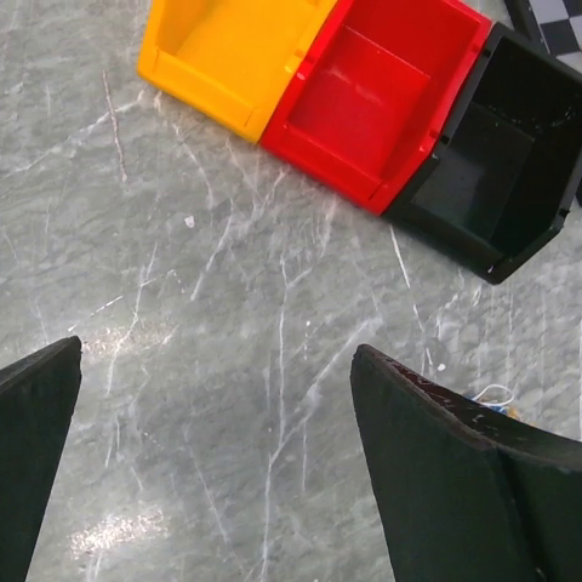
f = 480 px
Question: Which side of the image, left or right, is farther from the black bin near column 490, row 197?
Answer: left

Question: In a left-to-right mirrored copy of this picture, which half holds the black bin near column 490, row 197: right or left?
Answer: left

